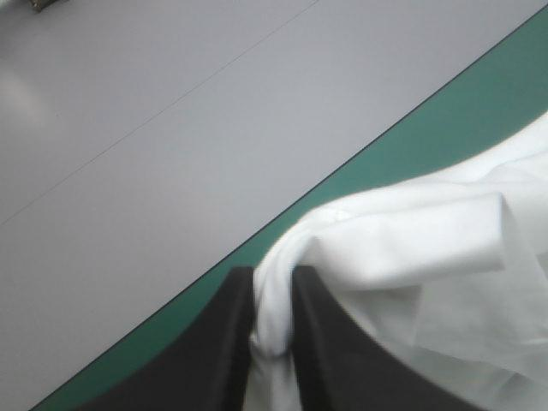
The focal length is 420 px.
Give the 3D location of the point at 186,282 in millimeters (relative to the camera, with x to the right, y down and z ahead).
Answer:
(-66, 77, 330)

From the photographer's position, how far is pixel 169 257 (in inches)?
13.83

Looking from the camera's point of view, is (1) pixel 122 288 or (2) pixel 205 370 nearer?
(2) pixel 205 370

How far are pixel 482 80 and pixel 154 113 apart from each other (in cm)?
34.0

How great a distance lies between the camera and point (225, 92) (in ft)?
1.560

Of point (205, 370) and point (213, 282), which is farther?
point (213, 282)

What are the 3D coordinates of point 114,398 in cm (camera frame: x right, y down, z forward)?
(-2.2, 3.0, 6.1)

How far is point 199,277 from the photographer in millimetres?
330

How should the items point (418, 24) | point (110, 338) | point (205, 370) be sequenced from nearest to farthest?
1. point (205, 370)
2. point (110, 338)
3. point (418, 24)

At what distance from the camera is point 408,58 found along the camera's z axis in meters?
0.409

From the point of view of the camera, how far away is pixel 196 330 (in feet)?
0.271

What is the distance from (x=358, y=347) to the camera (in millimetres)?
77

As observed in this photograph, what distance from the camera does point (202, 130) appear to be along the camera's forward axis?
17.59 inches

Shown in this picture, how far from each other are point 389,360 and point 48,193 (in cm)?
47.1

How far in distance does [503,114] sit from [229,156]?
23.3 centimetres

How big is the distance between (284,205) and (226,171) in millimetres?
77

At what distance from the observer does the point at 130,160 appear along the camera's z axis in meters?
0.454
